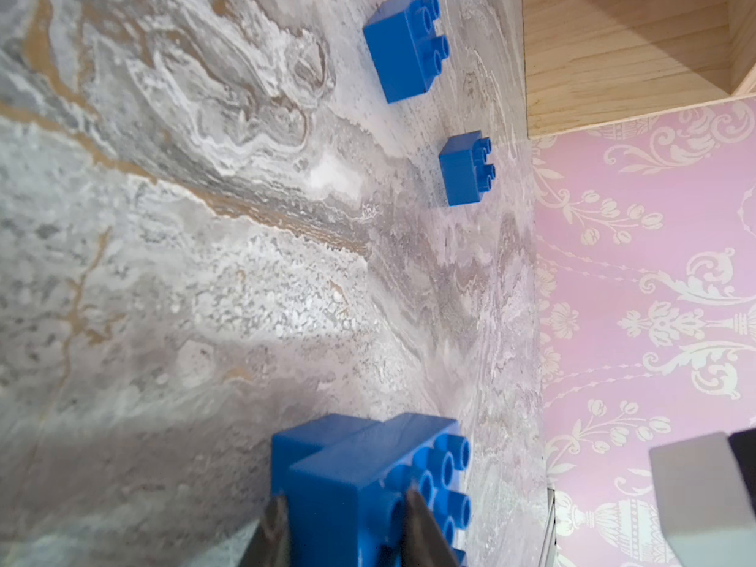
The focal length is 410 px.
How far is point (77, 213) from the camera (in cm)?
7.6
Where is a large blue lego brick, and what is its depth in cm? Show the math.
Pixel: (410, 51)
Opposite edges: (371, 56), (436, 35)
Size in pixels = sqrt((436 - 371)**2 + (56 - 35)**2) = 68 px
True size ~ 2.9 cm
Depth = focal length * true size / size in pixels = 410 * 2.9 / 68 = 17.5 cm
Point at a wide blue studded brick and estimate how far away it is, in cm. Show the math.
Pixel: (468, 173)
Opposite edges: (442, 173), (489, 164)
Size in pixels = sqrt((489 - 442)**2 + (173 - 164)**2) = 48 px
True size ~ 2.7 cm
Depth = focal length * true size / size in pixels = 410 * 2.7 / 48 = 23.1 cm
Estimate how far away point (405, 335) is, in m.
0.196
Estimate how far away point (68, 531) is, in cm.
7.3
